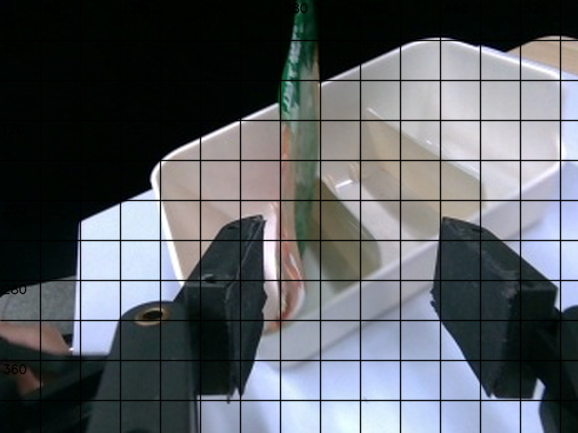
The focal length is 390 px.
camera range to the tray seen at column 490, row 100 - 0.267 m
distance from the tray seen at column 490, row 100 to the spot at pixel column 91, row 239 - 0.367 m
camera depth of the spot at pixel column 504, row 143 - 0.273 m
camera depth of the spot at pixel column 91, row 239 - 0.387 m
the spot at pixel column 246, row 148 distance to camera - 0.288 m
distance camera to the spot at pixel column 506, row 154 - 0.275 m
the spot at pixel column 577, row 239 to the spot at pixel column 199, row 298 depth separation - 0.163 m
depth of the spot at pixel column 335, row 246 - 0.289 m
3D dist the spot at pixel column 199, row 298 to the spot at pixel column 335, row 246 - 0.224 m
